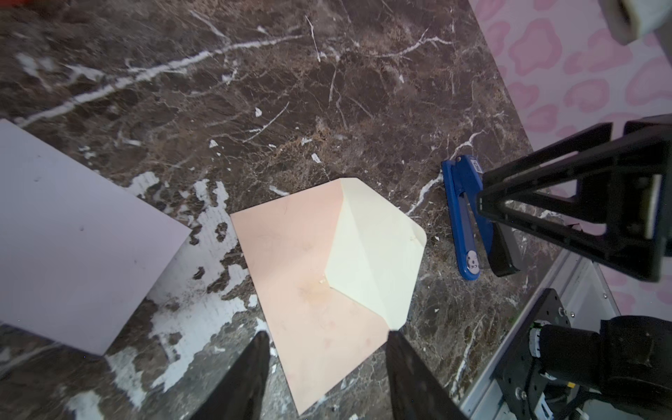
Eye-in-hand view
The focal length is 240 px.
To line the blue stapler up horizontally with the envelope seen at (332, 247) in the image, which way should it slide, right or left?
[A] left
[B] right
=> [A]
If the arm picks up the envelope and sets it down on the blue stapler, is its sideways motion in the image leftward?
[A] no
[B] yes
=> [A]
